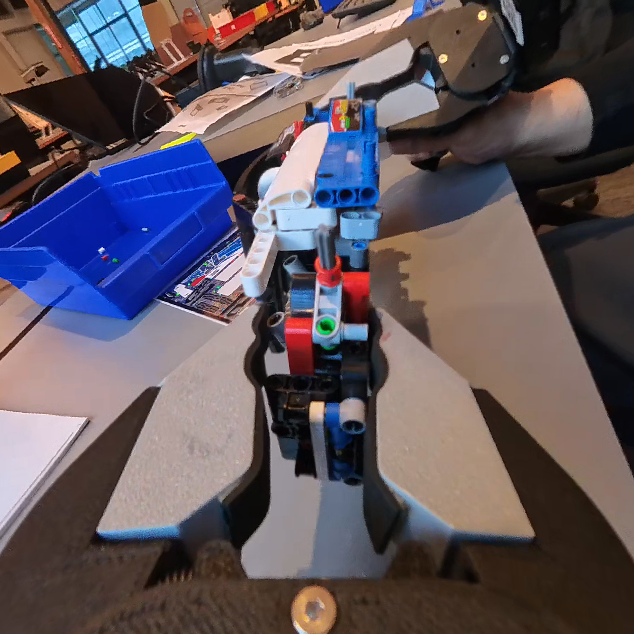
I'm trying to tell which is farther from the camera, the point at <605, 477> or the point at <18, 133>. The point at <18, 133>.
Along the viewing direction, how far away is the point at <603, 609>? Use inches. The depth is 2.0 inches.
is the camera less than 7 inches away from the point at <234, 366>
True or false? true
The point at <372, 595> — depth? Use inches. About 1.9 inches.
